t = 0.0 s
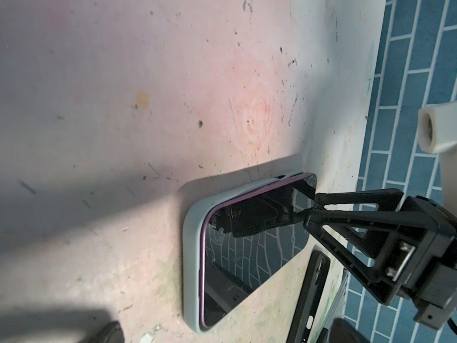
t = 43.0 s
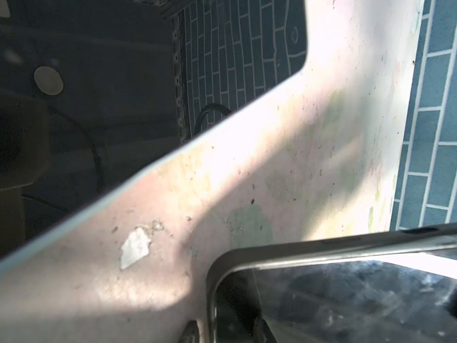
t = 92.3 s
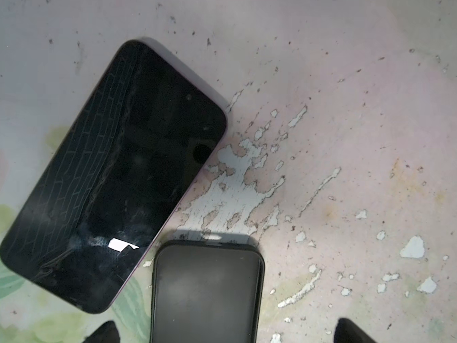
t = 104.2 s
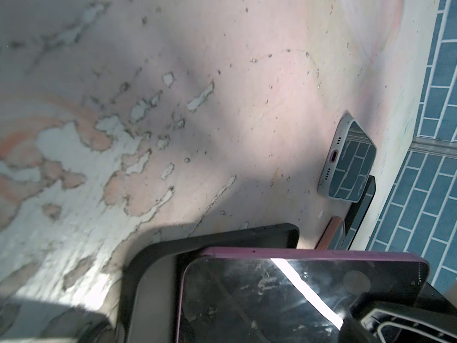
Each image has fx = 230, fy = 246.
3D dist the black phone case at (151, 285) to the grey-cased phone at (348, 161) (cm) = 22.1
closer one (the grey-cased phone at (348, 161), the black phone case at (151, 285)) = black phone case
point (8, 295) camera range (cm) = 6.2
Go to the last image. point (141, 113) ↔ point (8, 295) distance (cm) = 6.5
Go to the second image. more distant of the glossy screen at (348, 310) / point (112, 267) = glossy screen at (348, 310)
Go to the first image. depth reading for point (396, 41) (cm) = 51.0
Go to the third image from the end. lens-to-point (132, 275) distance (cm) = 7.0
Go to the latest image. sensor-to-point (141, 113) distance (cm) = 8.1
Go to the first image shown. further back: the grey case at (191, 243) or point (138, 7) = grey case at (191, 243)
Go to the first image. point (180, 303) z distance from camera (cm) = 12.0
